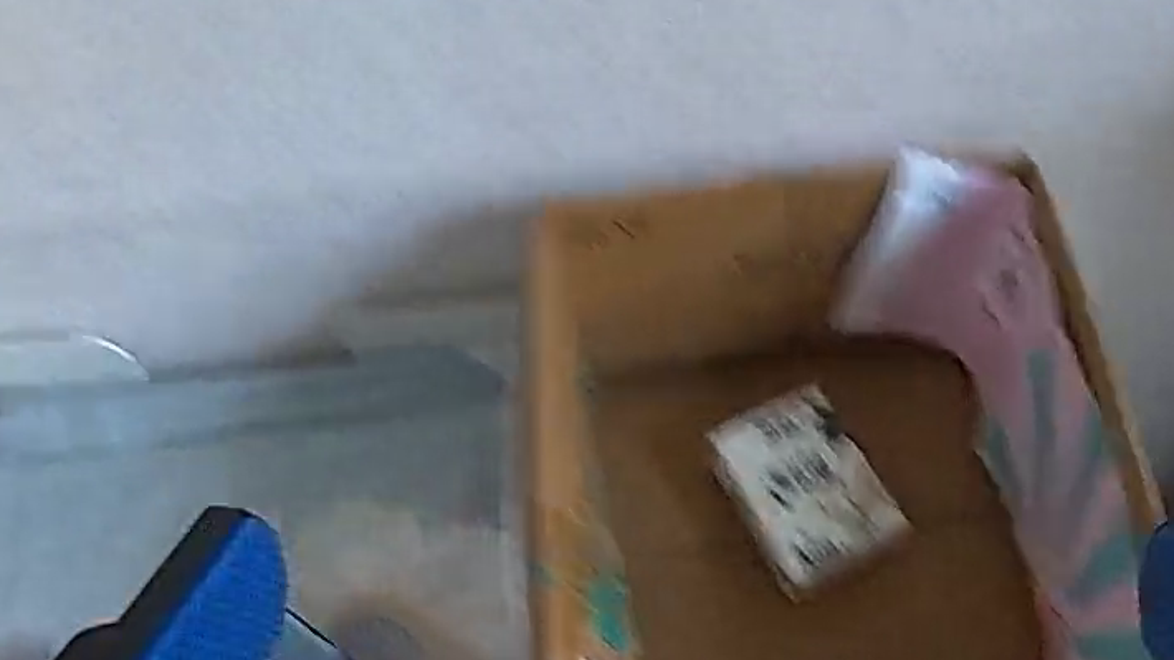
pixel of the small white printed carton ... (x=807, y=493)
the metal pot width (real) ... not in frame
